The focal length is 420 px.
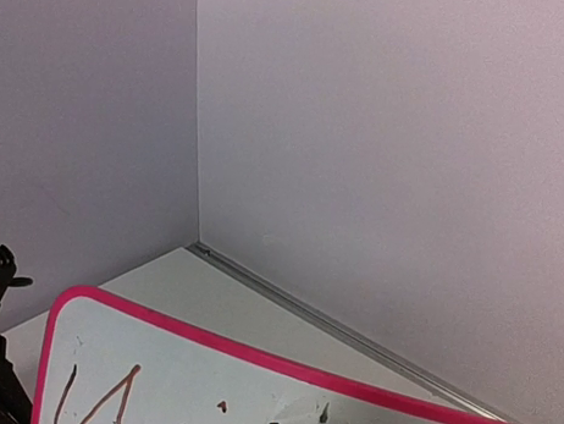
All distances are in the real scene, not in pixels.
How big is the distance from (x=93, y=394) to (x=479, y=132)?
0.403 m

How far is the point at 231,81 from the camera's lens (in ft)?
1.957

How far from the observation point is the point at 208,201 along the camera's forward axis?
0.722 meters

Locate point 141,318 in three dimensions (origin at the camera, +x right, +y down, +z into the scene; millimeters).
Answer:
(-62, 47, 176)

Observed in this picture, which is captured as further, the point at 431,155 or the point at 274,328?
the point at 274,328

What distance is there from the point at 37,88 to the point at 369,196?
1.424 feet

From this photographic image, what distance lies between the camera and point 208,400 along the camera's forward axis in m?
0.160

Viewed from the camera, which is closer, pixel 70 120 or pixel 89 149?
pixel 70 120

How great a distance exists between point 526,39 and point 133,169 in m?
0.543

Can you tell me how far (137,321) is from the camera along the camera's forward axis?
17.5 cm

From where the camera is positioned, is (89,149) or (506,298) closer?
(506,298)

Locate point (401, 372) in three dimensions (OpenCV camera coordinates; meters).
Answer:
(0.157, 0.203, 0.503)

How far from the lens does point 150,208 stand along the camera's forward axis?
2.156 ft

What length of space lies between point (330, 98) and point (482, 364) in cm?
37.7

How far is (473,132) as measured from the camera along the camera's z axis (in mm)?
400

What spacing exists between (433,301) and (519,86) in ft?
0.883

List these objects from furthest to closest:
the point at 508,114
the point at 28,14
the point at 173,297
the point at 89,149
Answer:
1. the point at 173,297
2. the point at 89,149
3. the point at 28,14
4. the point at 508,114

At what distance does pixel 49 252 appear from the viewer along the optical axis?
1.746 ft

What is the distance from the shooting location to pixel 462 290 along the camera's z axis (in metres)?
0.457

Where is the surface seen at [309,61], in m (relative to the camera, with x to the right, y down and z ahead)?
(0.036, -0.186, 0.502)

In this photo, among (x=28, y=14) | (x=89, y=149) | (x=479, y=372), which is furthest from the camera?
(x=89, y=149)

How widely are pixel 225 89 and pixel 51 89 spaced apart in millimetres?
253

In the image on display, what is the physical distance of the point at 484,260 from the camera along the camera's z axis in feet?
1.410
